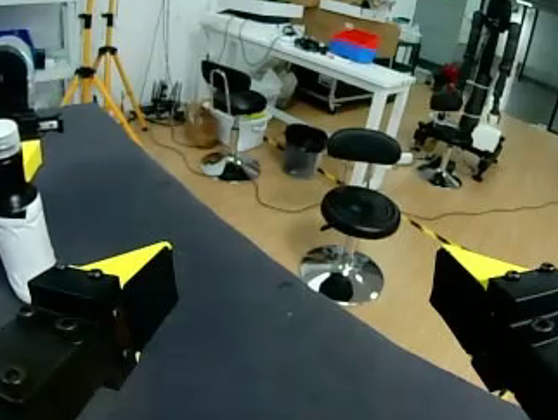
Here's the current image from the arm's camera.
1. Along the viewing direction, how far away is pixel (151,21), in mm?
2260 millimetres
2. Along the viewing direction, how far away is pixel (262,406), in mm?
312 millimetres
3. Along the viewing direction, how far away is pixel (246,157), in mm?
2360 millimetres
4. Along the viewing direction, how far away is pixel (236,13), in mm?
2204 millimetres
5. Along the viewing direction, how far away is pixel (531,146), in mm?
3393 millimetres
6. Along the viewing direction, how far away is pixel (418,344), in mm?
1301 millimetres
